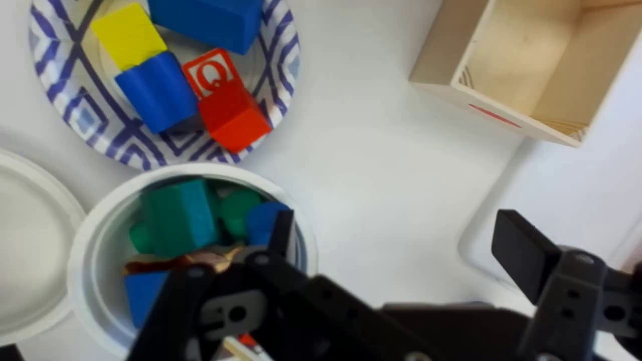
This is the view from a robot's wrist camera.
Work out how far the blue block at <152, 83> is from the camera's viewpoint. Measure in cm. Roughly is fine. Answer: 22 centimetres
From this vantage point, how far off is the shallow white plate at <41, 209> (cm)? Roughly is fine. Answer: 26 centimetres
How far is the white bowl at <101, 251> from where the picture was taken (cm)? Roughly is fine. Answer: 23 centimetres
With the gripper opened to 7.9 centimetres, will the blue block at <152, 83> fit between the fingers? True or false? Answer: true
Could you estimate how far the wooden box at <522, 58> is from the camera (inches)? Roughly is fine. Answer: 12 inches
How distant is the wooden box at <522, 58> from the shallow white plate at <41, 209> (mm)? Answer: 393 millimetres
